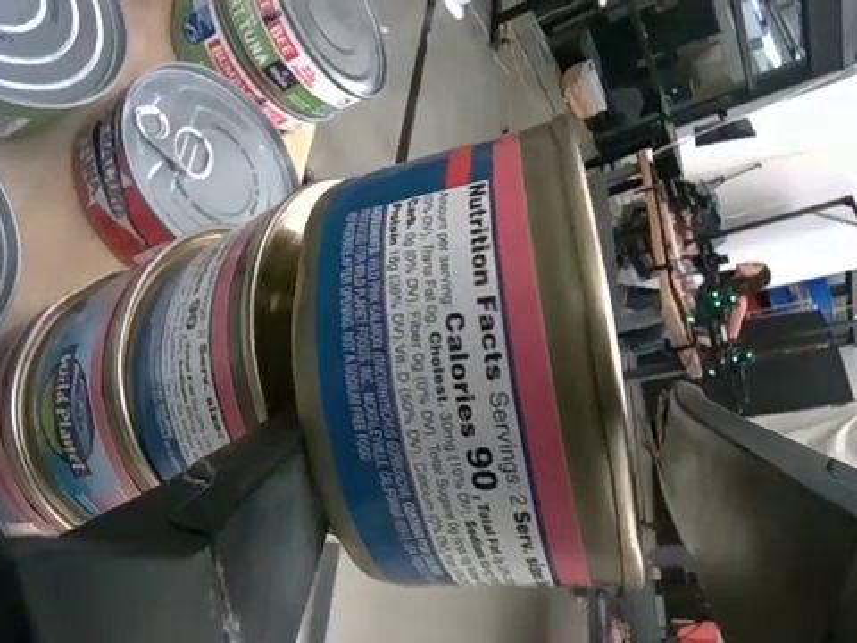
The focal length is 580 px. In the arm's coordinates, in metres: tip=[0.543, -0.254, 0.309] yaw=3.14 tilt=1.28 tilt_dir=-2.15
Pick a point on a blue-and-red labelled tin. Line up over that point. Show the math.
Blue-and-red labelled tin: pixel (74, 452)
Spot straight below the gripper: (91, 499)
Offset right in the image ≈ -0.024 m
Offset up in the image ≈ 0.002 m
Image right, in the arm's axes = (cos(yaw), sin(yaw)) = (cos(3.14), sin(3.14)) = (-1.000, 0.002)
Image up, in the arm's axes = (-sin(yaw), cos(yaw)) = (-0.002, -1.000)
Move = offset right · image right + offset up · image up = -0.024 · (-1.000, 0.002) + 0.002 · (-0.002, -1.000) = (0.024, -0.002) m
Goal = tip + move = (0.543, -0.254) + (0.024, -0.002) = (0.567, -0.256) m
Distance to move = √(0.024² + (-0.002)²) = 0.024 m
Lined up before moving (within 0.02 m)? 0.024 ≥ 0.02, so no
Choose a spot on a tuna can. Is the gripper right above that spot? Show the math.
Tuna can: pixel (459, 384)
Spot straight below the gripper: (91, 499)
Offset right in the image ≈ -0.027 m (as if seen from straight overhead; perspective puts the point's pixel right of the landing spot)
Offset up in the image ≈ -0.006 m (as if seen from straight overhead; perspective puts the point's pixel above the landing spot)
Image right, in the arm's axes = (cos(yaw), sin(yaw)) = (cos(3.14), sin(3.14)) = (-1.000, 0.002)
Image up, in the arm's axes = (-sin(yaw), cos(yaw)) = (-0.002, -1.000)
Move = offset right · image right + offset up · image up = -0.027 · (-1.000, 0.002) + (-0.006) · (-0.002, -1.000) = (0.027, 0.006) m
Goal = tip + move = (0.543, -0.254) + (0.027, 0.006) = (0.570, -0.248) m
Distance to move = √(0.027² + 0.006²) = 0.028 m
Lined up (within 0.02 m)? 0.028 ≥ 0.02, so no
